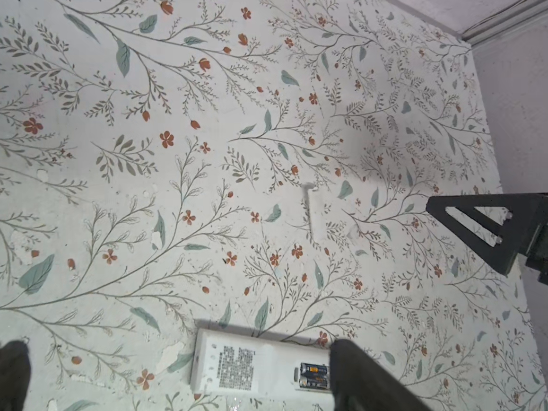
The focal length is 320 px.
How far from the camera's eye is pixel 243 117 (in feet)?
1.248

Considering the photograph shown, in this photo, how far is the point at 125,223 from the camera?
271 millimetres

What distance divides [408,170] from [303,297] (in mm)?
297

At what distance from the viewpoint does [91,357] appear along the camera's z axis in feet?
0.789

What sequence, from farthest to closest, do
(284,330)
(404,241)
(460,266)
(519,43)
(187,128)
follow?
(519,43) → (460,266) → (404,241) → (284,330) → (187,128)

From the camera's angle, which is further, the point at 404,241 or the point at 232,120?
the point at 404,241

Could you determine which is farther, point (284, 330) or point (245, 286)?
point (284, 330)

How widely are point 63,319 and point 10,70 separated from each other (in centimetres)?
20.6

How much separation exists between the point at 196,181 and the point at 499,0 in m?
0.784

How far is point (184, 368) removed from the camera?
0.294 m

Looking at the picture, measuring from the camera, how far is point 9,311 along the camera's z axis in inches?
8.03

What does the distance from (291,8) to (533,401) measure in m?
0.709

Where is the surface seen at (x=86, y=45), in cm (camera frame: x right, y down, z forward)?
(-18.1, -14.7, 26.5)

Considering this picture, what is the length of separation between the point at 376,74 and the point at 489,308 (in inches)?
15.90

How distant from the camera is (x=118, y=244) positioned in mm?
265

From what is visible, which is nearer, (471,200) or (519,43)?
(471,200)

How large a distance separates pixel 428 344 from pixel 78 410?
46.5 cm

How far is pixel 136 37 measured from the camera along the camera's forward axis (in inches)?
11.87

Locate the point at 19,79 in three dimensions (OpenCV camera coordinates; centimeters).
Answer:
(-22.0, -10.3, 22.2)

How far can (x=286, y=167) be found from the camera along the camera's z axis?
414 mm

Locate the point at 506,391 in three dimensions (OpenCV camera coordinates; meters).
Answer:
(0.339, 0.264, 0.641)

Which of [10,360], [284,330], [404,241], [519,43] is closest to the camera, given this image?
[10,360]

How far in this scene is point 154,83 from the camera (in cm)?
30.9
